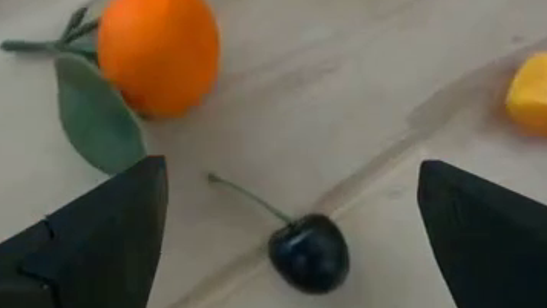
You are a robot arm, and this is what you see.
> From the fingertips, how far forward (along the gripper axis) is the dark cherry seen at [308, 253] (mm)? Format: JSON
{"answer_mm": 28}
> Tell me the sideways offset of the dark cherry seen at [308, 253] relative to the end effector. In mm, please. Format: JSON Use signs: + is right.
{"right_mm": 8}
> Camera frame question: should the TCP go up or down to point at the dark cherry seen at [308, 253]? Format: JSON
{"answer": "down"}
